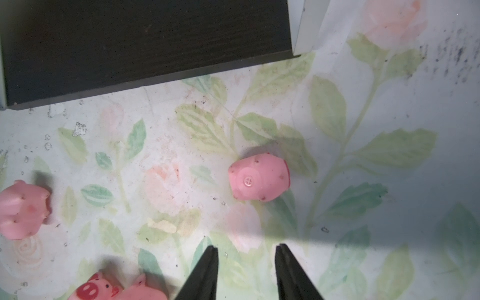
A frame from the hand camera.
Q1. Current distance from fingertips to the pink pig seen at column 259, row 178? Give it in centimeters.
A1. 4.2

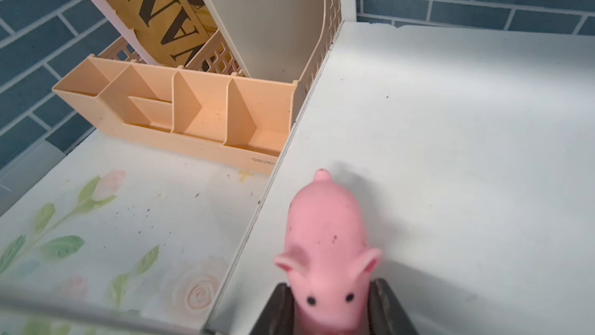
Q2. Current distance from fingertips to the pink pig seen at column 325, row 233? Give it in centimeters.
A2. 2.7

